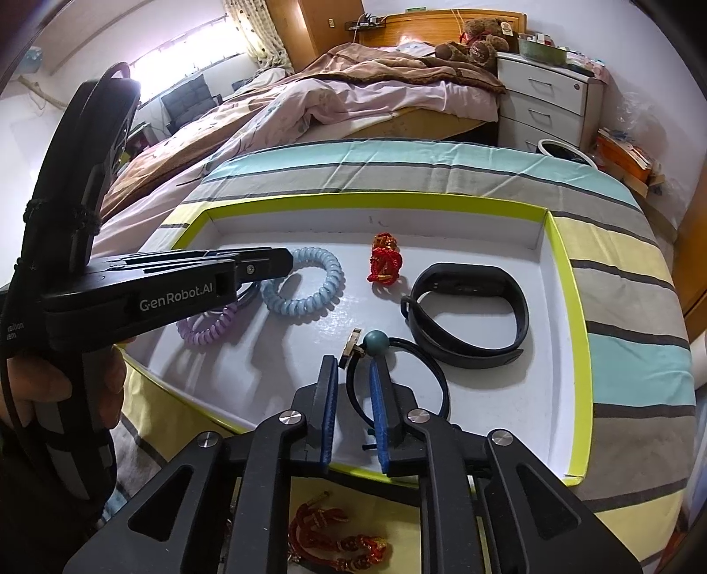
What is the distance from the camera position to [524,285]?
0.14m

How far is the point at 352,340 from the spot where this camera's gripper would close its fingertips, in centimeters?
1.5

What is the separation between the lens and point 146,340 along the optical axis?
172 mm

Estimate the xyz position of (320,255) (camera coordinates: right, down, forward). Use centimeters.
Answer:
(-2.1, -2.8, 18.1)

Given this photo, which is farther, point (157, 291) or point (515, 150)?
point (515, 150)

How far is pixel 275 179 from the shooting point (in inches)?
11.20

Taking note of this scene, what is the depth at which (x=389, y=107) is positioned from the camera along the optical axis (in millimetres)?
705

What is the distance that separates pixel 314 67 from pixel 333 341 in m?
2.21

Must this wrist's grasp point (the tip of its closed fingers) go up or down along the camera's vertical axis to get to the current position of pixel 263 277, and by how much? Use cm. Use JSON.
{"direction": "up", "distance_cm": 4.7}

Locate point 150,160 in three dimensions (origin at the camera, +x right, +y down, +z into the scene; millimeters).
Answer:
(-985, -666, 933)

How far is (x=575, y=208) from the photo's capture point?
6.48 inches

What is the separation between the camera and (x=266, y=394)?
13.5 cm

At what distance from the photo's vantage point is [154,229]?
1.702ft

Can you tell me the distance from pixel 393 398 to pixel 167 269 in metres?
0.09

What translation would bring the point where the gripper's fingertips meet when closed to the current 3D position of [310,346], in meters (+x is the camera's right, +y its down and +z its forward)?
(-0.023, -0.009, 0.018)

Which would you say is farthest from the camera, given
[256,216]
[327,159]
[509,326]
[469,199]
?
[327,159]

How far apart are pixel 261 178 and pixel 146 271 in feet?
0.86

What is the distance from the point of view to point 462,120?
2.682 ft

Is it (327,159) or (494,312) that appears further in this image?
(327,159)

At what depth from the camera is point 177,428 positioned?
13.3 centimetres

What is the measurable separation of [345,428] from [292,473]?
0.190 feet

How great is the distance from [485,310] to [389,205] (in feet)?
0.29

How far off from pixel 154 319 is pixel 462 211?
0.555ft

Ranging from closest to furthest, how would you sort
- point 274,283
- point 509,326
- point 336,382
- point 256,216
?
point 336,382 → point 509,326 → point 274,283 → point 256,216

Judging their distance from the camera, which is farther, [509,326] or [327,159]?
[327,159]

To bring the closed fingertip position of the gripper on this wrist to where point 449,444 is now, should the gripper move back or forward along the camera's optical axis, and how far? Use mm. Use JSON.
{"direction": "back", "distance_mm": 68}

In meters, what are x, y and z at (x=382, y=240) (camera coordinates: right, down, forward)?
(0.020, -0.036, 0.170)
